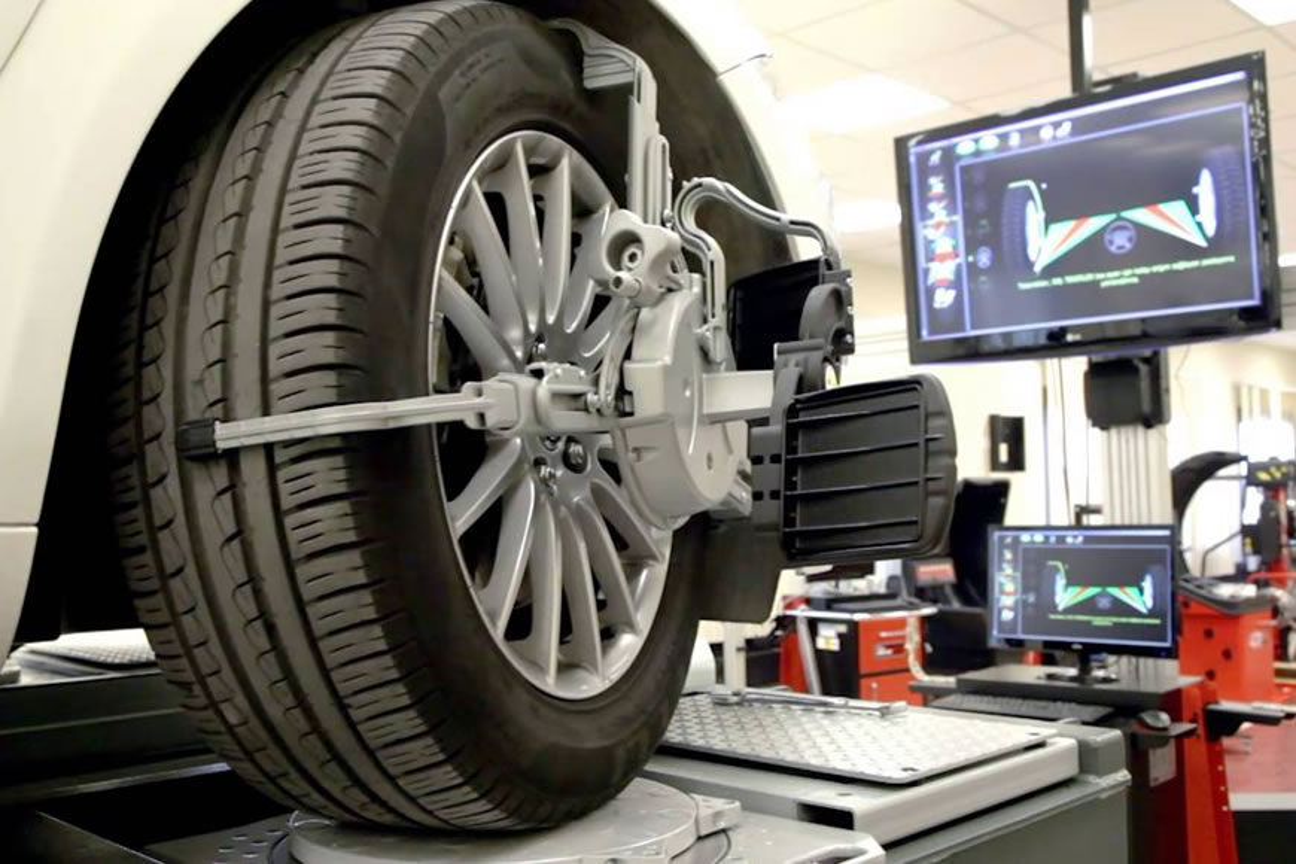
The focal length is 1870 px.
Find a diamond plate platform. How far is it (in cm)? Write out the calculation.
Position in the image: (843, 739)
Opposite edges: (668, 730), (1043, 742)
Apparent span = √((1043 − 668)² + (742 − 730)²) = 375 px
True span ≈ 43.7 cm
Depth = focal length × true span ÷ apparent span = 1870 × 43.7 ÷ 375 = 217.9 cm
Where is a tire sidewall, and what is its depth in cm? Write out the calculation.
Position in the image: (410, 462)
Opposite edges: (458, 51), (535, 790)
Apparent span = √((535 − 458)² + (790 − 51)²) = 743 px
True span ≈ 71.1 cm
Depth = focal length × true span ÷ apparent span = 1870 × 71.1 ÷ 743 = 178.9 cm
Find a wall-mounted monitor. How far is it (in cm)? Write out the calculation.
Position in the image: (1095, 221)
Opposite edges: (904, 268), (1271, 176)
Apparent span = √((1271 − 904)² + (268 − 176)²) = 378 px
True span ≈ 70.5 cm
Depth = focal length × true span ÷ apparent span = 1870 × 70.5 ÷ 378 = 348.8 cm
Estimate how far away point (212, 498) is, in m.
1.706
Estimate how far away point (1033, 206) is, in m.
3.591
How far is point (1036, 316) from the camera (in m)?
3.576
